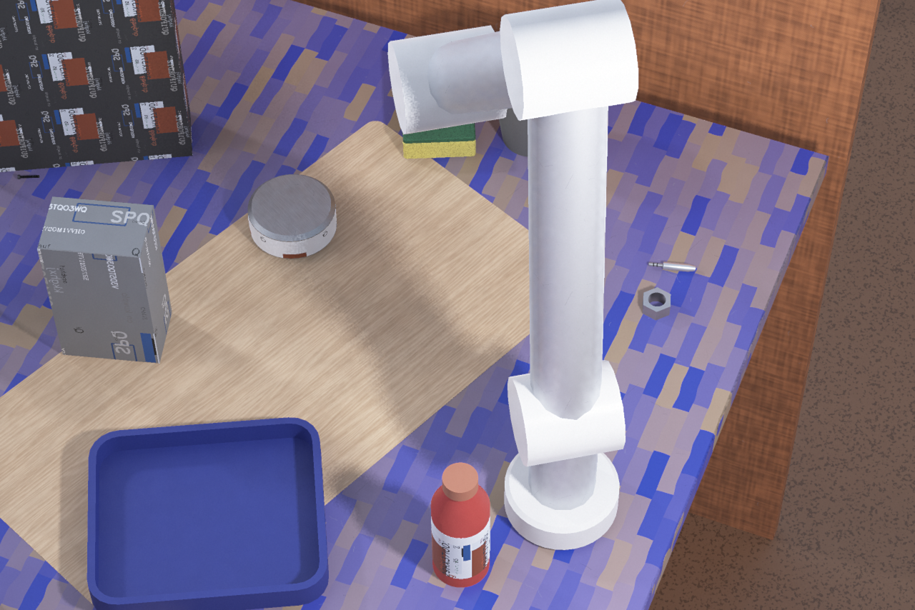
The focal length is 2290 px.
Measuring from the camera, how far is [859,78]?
2280mm

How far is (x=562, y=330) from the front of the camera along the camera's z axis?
1.817m

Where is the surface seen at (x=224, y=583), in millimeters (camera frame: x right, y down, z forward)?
(-202, 243, 1993)

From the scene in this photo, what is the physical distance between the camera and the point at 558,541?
2.001 meters

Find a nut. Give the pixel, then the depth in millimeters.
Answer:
(659,297), 2177 millimeters

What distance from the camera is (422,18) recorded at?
2.464 meters

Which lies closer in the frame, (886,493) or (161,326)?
(161,326)

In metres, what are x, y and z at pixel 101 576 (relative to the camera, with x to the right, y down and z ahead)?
(-0.310, 0.237, 1.998)

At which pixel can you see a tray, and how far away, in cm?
[207, 517], 203.5 cm

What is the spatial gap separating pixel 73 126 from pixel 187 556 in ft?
1.577

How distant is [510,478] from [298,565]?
0.200 m

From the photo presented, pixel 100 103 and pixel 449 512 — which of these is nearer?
pixel 449 512

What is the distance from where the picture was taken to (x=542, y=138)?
5.505 feet

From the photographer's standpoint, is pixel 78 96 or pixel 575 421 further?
pixel 78 96

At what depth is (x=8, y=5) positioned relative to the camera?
210.8 centimetres

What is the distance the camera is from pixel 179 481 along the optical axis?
2.058 metres

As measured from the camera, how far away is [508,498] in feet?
6.598

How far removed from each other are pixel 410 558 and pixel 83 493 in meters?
0.302

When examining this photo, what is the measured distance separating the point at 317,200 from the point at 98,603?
0.469 m
